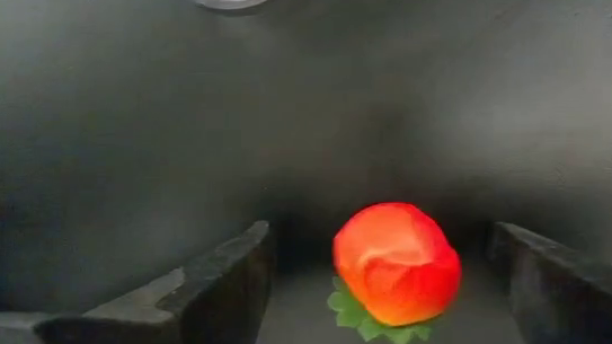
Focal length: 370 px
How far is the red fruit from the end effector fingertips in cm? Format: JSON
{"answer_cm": 2.6}
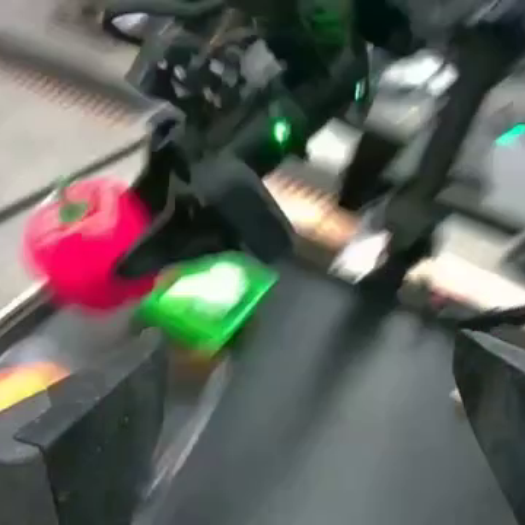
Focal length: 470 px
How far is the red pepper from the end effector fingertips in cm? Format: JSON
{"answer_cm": 20.6}
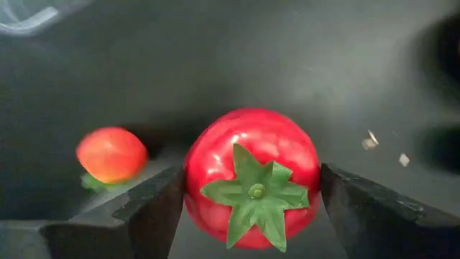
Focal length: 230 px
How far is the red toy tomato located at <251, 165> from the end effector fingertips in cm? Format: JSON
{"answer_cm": 2.1}
